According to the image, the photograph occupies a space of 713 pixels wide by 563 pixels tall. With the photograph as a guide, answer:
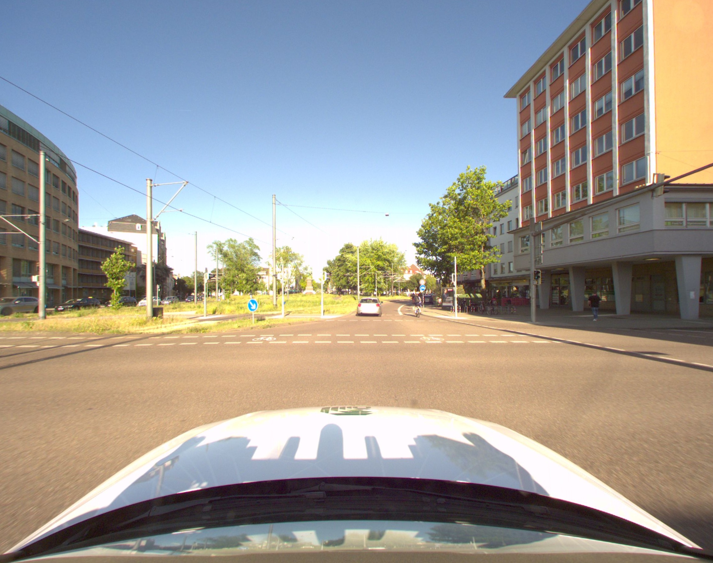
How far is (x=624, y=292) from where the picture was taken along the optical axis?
954 inches

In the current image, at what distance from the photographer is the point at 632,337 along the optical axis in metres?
11.8

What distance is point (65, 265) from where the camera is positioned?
50.0 m

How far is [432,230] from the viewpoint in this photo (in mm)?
40116

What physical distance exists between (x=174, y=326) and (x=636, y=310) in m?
34.1

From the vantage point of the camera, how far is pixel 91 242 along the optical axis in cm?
7023

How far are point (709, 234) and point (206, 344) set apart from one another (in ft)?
94.0

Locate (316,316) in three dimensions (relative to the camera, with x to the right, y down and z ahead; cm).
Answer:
(-293, 243, 2163)

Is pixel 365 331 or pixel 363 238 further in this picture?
pixel 363 238

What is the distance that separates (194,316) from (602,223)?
30.4m

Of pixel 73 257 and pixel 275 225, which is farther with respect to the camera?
pixel 73 257

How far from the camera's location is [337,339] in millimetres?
10142

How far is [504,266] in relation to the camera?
158 ft

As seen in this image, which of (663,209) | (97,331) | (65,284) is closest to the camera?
(97,331)

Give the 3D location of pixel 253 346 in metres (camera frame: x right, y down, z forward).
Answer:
(-2.99, 1.85, 8.65)

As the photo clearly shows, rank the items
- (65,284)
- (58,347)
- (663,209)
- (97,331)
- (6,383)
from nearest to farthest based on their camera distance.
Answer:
(6,383)
(58,347)
(97,331)
(663,209)
(65,284)

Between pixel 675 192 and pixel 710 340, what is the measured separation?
1358cm

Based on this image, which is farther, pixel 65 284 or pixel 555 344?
pixel 65 284

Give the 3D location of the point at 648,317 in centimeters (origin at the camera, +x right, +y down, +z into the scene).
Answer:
(1932, 238, 2149)

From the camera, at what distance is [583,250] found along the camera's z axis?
975 inches

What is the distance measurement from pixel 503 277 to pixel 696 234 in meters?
25.4

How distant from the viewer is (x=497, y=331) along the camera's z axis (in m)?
13.4

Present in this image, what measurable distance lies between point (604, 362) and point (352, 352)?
18.1ft
